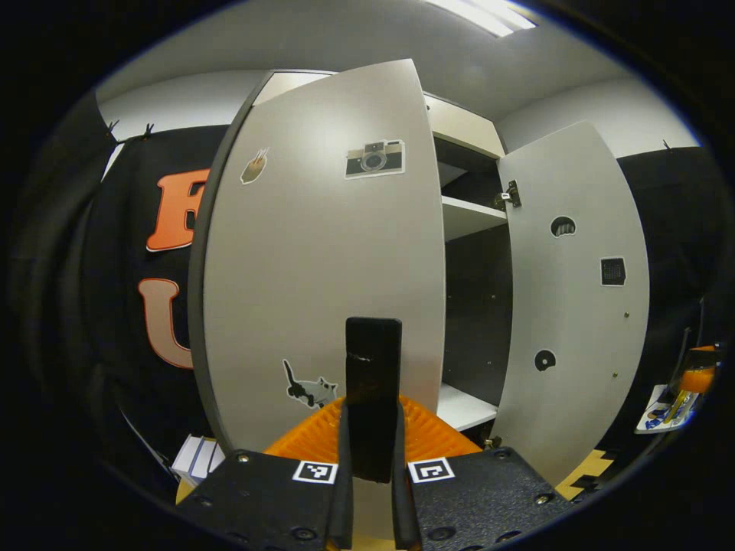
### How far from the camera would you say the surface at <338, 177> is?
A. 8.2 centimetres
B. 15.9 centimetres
B

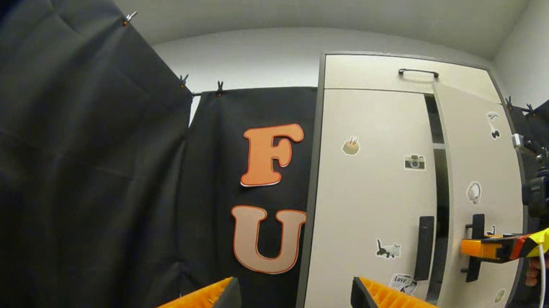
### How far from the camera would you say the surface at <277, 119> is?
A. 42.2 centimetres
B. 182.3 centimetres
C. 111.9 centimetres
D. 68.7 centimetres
C

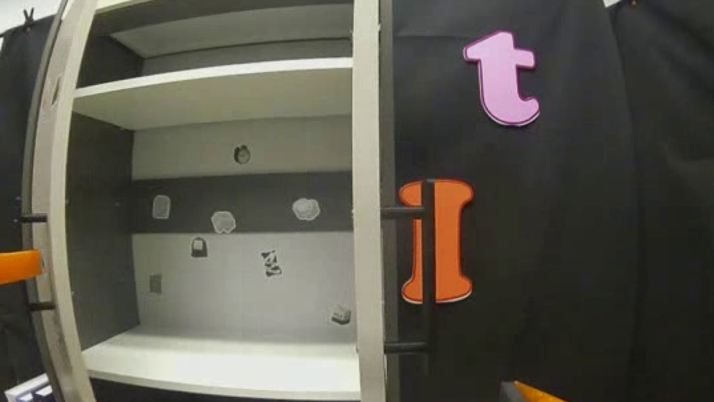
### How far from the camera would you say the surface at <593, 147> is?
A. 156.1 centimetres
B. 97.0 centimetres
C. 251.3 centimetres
B

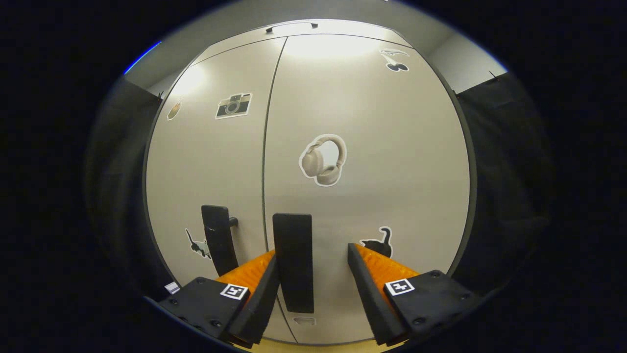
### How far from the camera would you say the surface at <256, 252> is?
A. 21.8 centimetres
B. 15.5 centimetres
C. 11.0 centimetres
B

